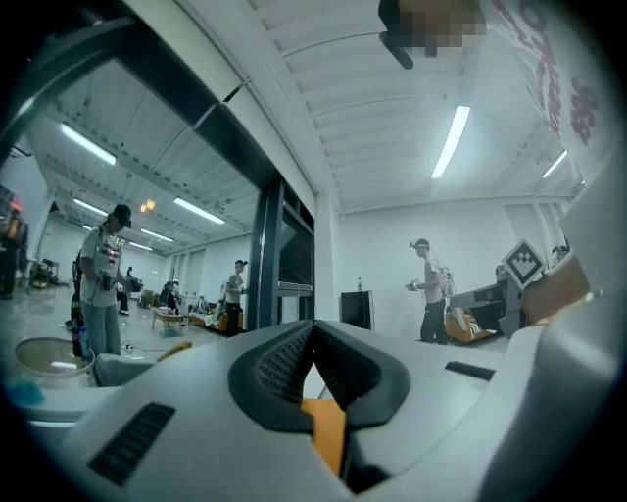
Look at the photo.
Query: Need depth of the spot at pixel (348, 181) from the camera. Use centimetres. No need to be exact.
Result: 258cm
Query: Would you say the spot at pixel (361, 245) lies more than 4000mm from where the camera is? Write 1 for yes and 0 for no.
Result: 0
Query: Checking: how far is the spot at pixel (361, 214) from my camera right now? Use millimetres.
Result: 3221mm
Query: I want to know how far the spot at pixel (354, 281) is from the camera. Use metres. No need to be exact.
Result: 2.89m
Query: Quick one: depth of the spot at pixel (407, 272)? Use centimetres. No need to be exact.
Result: 260cm
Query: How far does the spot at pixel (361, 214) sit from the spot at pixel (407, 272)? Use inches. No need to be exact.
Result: 62in
